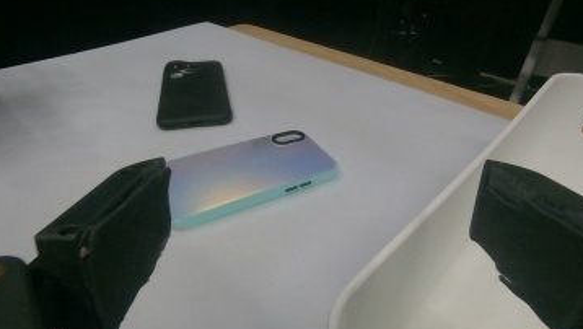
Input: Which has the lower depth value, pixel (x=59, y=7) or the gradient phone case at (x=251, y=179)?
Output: The gradient phone case at (x=251, y=179).
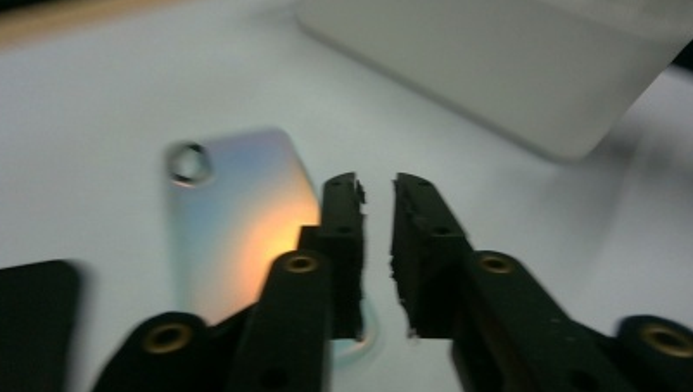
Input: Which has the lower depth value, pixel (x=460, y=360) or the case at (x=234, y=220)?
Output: Pixel (x=460, y=360).
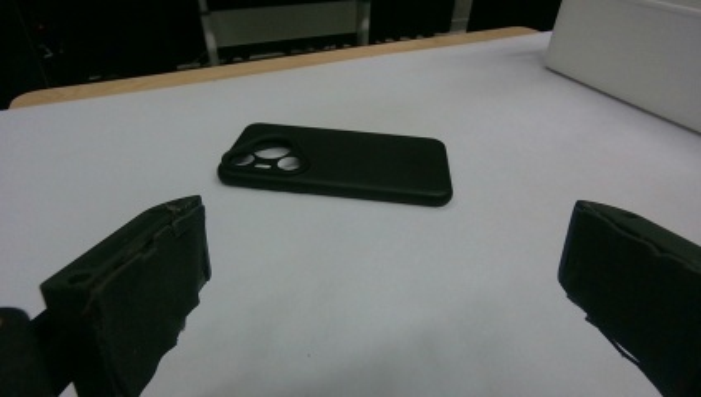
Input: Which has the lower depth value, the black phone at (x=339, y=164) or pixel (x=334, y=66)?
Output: The black phone at (x=339, y=164).
